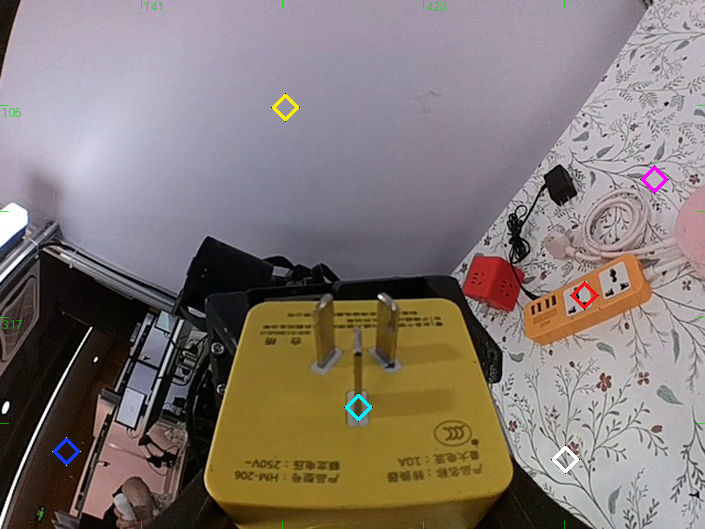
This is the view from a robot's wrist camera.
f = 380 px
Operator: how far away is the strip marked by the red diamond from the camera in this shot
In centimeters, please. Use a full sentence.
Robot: The strip marked by the red diamond sits 36.0cm from the camera.
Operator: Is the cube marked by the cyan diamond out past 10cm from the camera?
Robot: no
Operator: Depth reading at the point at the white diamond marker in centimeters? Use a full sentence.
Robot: The depth at the point at the white diamond marker is 31.6cm.
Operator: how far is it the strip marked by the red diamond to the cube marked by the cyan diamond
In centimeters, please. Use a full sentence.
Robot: The Euclidean distance from the strip marked by the red diamond to the cube marked by the cyan diamond measures 38.2cm.
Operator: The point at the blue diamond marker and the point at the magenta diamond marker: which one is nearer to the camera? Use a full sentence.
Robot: In the depth comparison of the point at the blue diamond marker and the point at the magenta diamond marker, the closer one is the point at the magenta diamond marker.
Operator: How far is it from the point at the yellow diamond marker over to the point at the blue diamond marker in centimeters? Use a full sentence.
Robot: The straight-line distance between the point at the yellow diamond marker and the point at the blue diamond marker is 466.2cm.
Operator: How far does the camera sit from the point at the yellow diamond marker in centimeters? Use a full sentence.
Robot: As far as I can tell, the point at the yellow diamond marker is 54.3cm from the camera.
